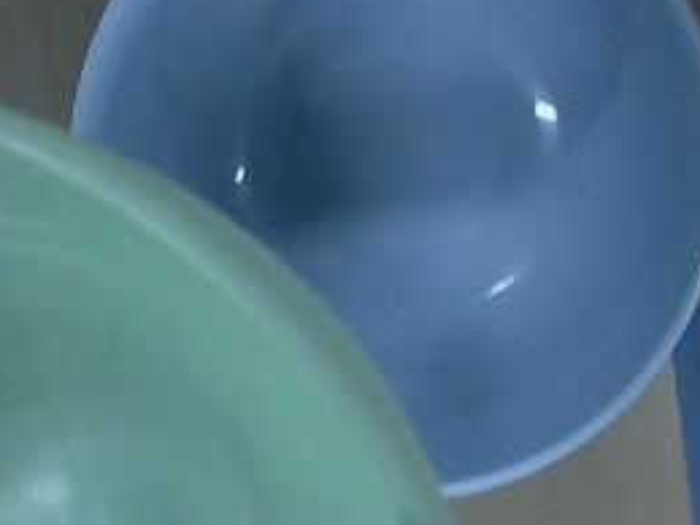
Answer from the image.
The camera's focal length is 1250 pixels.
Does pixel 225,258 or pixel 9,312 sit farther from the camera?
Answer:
pixel 225,258
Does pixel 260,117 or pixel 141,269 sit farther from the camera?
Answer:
pixel 260,117
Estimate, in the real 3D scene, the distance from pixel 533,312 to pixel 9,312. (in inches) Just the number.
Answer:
7.1
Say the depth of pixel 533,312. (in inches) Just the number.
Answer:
13.0
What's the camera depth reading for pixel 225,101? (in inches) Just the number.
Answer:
12.6
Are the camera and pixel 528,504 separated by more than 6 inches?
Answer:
Yes
